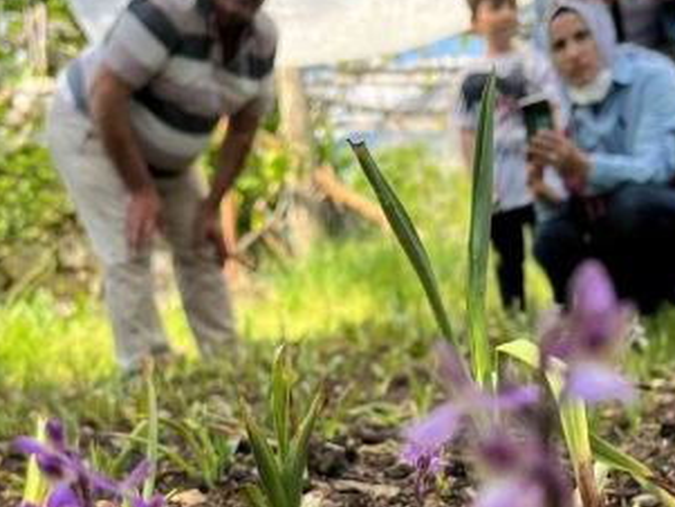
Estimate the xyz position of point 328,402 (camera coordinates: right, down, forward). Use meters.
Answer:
(-0.02, 0.28, 2.72)

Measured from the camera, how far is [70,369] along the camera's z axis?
14.2 ft

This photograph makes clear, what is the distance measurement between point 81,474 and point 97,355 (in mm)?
4006

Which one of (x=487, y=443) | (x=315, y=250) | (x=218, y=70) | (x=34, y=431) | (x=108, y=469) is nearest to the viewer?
(x=487, y=443)

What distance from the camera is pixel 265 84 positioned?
4.15 m

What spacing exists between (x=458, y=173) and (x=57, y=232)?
9.80 ft

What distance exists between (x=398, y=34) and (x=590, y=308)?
5419 mm

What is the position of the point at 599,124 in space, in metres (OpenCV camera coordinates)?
(0.73, -0.36, 4.16)

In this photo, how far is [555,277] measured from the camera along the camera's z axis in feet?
14.0

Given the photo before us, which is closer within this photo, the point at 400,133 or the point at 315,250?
the point at 315,250

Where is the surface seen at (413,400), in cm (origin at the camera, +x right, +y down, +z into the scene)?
(14, 27, 265)

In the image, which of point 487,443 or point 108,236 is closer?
point 487,443

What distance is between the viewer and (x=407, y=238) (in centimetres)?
134

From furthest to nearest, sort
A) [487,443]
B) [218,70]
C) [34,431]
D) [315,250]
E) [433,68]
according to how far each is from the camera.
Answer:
[433,68], [315,250], [218,70], [34,431], [487,443]

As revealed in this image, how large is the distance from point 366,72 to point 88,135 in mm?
6040

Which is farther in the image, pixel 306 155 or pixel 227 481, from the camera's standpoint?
pixel 306 155

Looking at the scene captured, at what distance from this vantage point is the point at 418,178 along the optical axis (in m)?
9.54

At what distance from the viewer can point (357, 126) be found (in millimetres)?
11964

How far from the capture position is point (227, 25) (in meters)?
3.87

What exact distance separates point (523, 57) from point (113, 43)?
4.21 ft

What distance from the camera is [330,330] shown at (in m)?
4.87

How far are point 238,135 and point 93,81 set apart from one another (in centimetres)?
51

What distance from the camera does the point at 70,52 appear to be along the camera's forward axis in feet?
30.0
